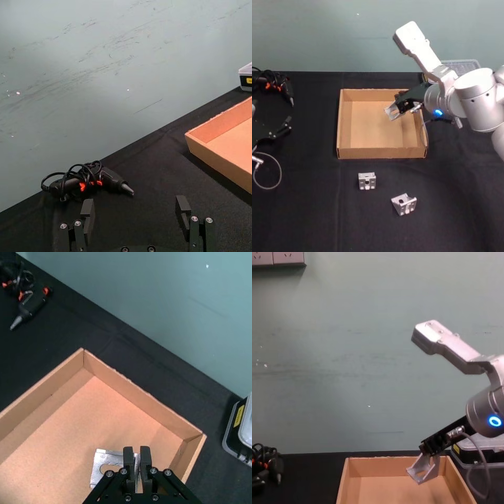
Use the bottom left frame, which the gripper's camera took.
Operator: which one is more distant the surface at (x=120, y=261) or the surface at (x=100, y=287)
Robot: the surface at (x=100, y=287)
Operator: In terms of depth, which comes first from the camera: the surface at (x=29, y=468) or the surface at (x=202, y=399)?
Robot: the surface at (x=29, y=468)
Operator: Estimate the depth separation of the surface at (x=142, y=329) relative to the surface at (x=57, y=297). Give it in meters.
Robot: 0.373 m
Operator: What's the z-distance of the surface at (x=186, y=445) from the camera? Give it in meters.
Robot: 0.280 m
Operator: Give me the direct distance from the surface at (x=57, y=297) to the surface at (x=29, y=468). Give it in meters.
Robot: 0.304 m
